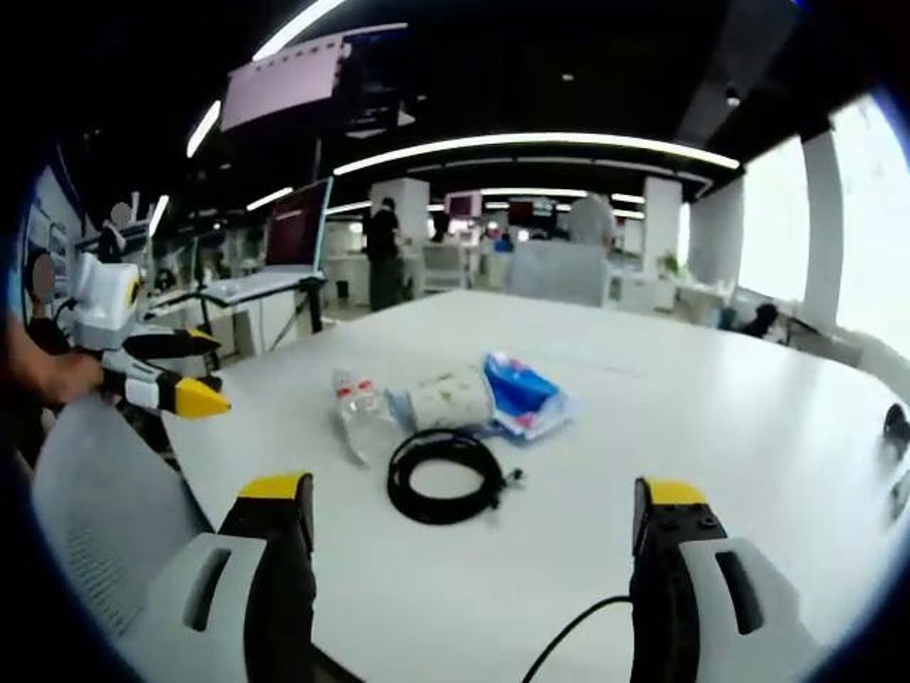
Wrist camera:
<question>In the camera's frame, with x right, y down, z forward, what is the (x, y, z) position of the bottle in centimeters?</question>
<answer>(-9.7, 9.0, 29.4)</answer>
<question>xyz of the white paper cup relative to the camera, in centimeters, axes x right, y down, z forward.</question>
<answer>(-1.1, 5.3, 30.7)</answer>
